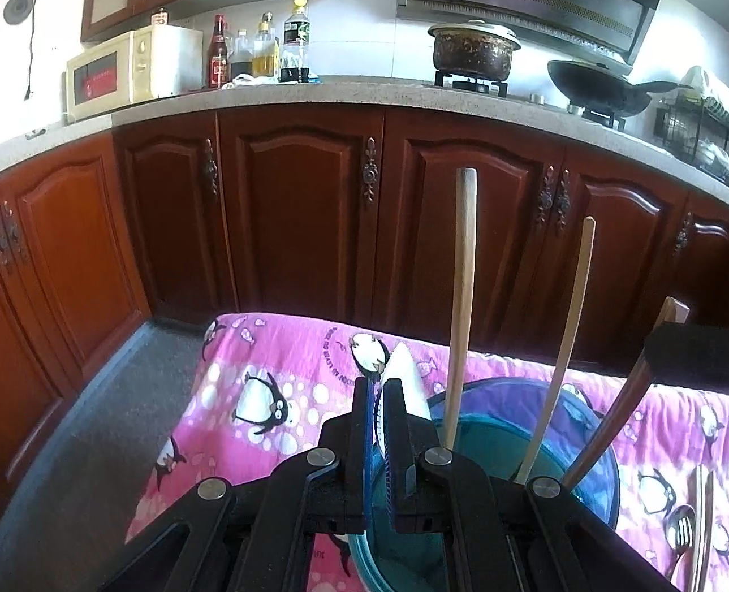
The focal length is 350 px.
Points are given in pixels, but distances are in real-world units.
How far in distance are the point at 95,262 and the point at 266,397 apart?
89.7 cm

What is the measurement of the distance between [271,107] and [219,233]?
14.49 inches

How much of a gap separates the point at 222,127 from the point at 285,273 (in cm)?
41.8

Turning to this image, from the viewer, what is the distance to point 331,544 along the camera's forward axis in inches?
7.67

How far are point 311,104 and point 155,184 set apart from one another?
0.505 metres

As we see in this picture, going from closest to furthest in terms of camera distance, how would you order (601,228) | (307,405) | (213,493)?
(213,493), (307,405), (601,228)

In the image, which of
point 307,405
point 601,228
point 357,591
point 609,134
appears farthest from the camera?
point 601,228

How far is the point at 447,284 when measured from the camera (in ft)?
2.799

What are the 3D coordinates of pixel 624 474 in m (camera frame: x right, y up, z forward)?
(0.237, -0.162, 0.220)

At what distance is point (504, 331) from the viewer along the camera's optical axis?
0.895 m

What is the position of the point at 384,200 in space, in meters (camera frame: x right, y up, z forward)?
(0.045, 0.215, 0.763)

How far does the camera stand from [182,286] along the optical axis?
3.291 ft

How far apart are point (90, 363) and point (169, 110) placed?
2.501ft

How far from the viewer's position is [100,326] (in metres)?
0.848

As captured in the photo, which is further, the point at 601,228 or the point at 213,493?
the point at 601,228

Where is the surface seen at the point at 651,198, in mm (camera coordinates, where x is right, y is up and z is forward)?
(699, 247, 613)

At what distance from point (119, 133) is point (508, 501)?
3.723 ft

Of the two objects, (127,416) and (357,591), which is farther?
(127,416)

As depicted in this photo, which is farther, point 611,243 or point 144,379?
point 144,379

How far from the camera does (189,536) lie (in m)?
0.048

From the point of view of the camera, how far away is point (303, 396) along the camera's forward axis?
27.2 centimetres

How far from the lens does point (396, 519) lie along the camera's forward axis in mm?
62

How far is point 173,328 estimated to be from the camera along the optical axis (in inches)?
44.50
